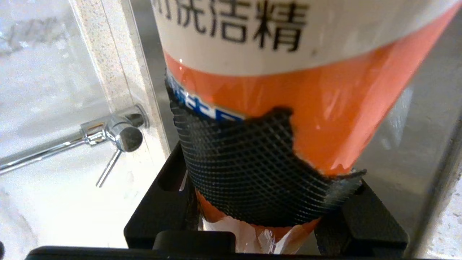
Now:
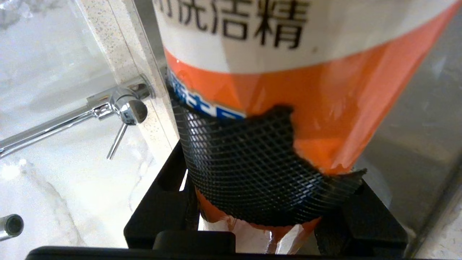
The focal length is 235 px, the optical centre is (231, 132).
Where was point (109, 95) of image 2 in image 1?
[104, 122]
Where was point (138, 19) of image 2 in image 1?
[141, 53]
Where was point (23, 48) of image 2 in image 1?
[22, 74]
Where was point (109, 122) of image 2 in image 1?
[101, 149]
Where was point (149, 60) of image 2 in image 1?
[148, 90]
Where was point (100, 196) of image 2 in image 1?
[78, 232]
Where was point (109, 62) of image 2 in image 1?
[106, 92]
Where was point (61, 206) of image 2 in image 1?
[32, 244]
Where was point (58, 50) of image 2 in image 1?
[57, 77]
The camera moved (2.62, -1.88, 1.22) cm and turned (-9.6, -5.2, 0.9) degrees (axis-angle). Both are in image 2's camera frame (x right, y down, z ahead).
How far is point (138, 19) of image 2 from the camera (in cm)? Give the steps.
Match in image 1: (141, 53)
Lens distortion: small
Corrected for the turn = (141, 53) rotated by (9.6, 5.2, -0.9) degrees = (158, 11)
Shift in x = 158 - 138 = 20 px
Pixels from centre = 158 - 231 = -73 px
Depth = (focal length * move right - pixels from centre * move ahead) / shift = (235 * 2.62 - (-73) * 1.22) / 20 = (615.7 - (-89.06)) / 20 = 704.76 / 20 = 35.2 cm
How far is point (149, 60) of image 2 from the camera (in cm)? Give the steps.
Match in image 1: (148, 90)
Lens distortion: small
Corrected for the turn = (148, 90) rotated by (9.6, 5.2, -0.9) degrees = (167, 51)
Shift in x = 167 - 149 = 18 px
Pixels from centre = 167 - 231 = -64 px
Depth = (focal length * move right - pixels from centre * move ahead) / shift = (235 * 2.62 - (-64) * 1.22) / 18 = (615.7 - (-78.08)) / 18 = 693.78 / 18 = 38.5 cm
